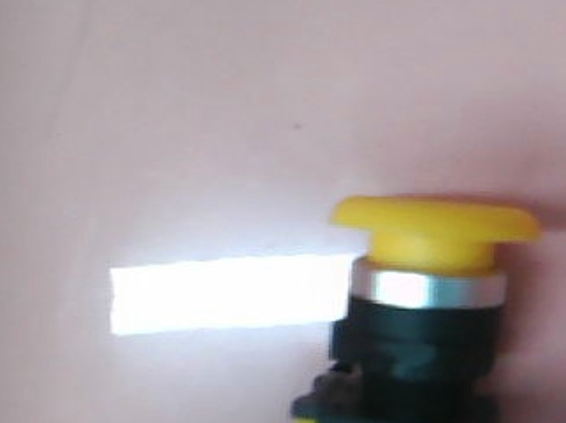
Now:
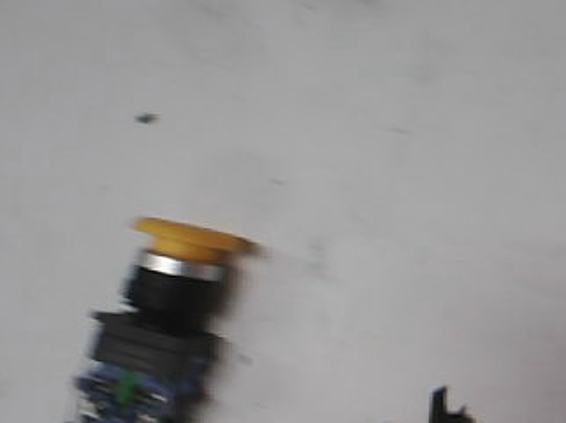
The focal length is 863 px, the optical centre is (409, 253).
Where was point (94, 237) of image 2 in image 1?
out of view
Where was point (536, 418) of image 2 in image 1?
out of view
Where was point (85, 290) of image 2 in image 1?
out of view
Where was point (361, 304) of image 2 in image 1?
out of view
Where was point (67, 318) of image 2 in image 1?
out of view
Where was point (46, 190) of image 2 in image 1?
out of view
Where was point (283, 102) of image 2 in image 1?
out of view
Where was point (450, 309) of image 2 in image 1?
out of view
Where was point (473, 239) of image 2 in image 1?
out of view
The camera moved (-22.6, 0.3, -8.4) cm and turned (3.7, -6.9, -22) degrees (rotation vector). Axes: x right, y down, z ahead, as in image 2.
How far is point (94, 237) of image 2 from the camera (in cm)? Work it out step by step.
Same point in image 1: out of view, so can't triangulate
Depth by eye ≈ 33.2 cm
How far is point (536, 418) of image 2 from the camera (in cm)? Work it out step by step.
Same point in image 1: out of view, so can't triangulate
Depth by eye ≈ 29.3 cm
